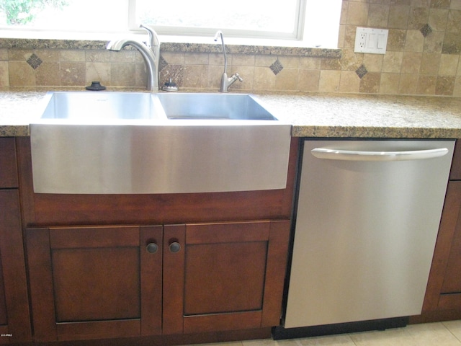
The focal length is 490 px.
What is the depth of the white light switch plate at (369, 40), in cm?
218.0
